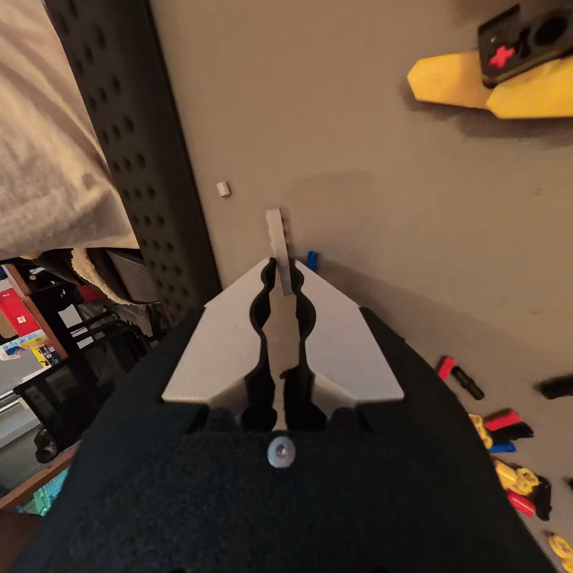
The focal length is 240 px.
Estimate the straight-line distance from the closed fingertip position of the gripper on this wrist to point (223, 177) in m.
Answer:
0.071

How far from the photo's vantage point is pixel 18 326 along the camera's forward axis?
1644 mm

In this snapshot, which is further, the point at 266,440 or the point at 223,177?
the point at 223,177

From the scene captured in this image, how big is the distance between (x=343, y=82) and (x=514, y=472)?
0.652ft

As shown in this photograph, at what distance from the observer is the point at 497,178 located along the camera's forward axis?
83 millimetres

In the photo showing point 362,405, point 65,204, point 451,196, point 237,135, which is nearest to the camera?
point 362,405

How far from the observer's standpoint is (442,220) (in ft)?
0.322

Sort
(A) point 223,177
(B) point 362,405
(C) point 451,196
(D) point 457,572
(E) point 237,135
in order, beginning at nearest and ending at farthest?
(D) point 457,572
(B) point 362,405
(C) point 451,196
(E) point 237,135
(A) point 223,177

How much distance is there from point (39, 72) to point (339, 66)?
1.023 feet

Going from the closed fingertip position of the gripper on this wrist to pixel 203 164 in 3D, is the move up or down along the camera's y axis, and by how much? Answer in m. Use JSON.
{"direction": "up", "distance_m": 0.069}

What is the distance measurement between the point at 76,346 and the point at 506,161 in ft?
8.396

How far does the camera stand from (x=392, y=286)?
0.122m

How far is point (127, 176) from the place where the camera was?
7.63 inches

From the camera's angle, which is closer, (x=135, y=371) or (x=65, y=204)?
(x=135, y=371)

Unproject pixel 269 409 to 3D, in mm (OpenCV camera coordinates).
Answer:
(-17, 124, 244)

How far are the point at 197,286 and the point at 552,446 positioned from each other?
0.752ft

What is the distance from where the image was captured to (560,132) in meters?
0.072

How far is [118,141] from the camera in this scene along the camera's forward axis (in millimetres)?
181

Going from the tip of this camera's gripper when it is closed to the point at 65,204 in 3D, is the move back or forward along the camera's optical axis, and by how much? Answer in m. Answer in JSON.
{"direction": "forward", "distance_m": 0.125}

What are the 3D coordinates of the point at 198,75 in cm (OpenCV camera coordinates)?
(-5.0, -12.2, 13.9)

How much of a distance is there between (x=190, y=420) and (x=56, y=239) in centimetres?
37.6

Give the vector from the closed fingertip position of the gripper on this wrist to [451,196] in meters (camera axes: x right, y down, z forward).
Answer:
(0.065, -0.020, -0.059)

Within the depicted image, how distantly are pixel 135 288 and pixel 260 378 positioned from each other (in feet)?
1.412

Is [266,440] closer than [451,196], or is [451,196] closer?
[266,440]

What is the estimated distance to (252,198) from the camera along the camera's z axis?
153 mm

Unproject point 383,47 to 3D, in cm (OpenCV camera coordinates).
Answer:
(3.5, -8.7, 8.7)

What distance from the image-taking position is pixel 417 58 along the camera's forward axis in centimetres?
8.3
